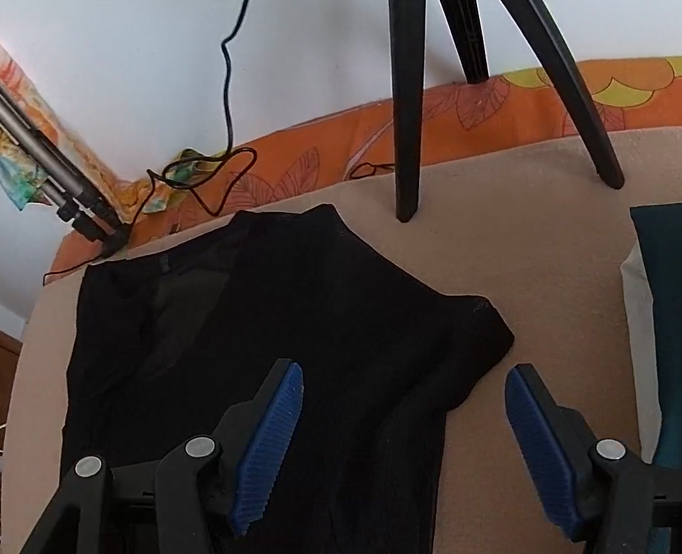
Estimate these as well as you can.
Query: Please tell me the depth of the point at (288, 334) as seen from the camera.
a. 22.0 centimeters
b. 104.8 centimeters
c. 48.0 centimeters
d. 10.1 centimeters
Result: a
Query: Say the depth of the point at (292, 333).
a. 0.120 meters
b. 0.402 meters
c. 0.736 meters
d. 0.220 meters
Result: d
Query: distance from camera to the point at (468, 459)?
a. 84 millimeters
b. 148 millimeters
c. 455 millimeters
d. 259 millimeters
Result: b
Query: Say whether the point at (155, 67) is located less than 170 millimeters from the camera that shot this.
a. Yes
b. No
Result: b
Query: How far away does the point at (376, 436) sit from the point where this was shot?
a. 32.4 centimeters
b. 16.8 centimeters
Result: b
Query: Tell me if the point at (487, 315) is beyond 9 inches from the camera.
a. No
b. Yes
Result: a
